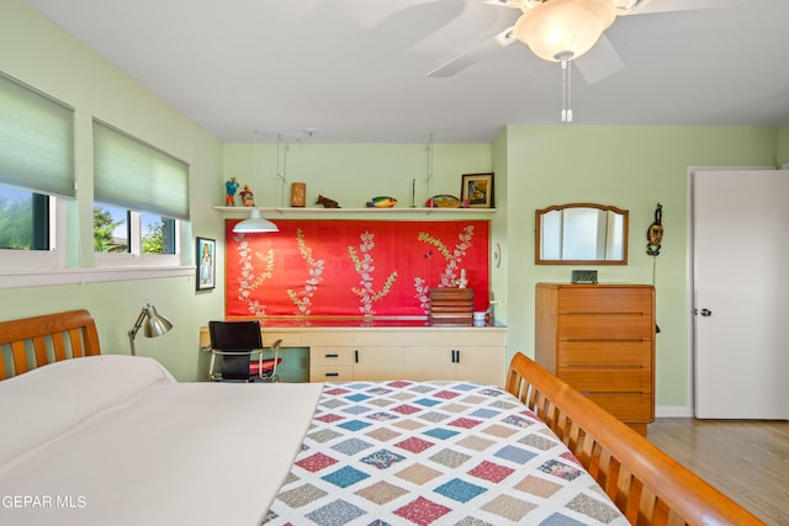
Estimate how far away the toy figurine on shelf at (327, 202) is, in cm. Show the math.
Edges: (316, 199), (340, 207)
Actual span ≈ 22.2 cm
Span in the image = √((340 - 316)² + (207 - 199)²) = 25 px
Focal length ≈ 420 px
Distance from the camera = focal length × actual span / span in the image = 420 × 22.2 / 25 = 373.0 cm
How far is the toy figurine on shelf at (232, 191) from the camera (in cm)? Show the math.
Edges: (232, 177), (231, 206)
Actual span ≈ 26.3 cm
Span in the image = √((232 - 231)² + (206 - 177)²) = 29 px
Distance from the camera = focal length × actual span / span in the image = 420 × 26.3 / 29 = 380.9 cm
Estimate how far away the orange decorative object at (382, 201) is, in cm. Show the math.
Edges: (367, 202), (397, 202)
Actual span ≈ 27.0 cm
Span in the image = 397 - 367 = 30 px
Distance from the camera = focal length × actual span / span in the image = 420 × 27.0 / 30 = 378.0 cm
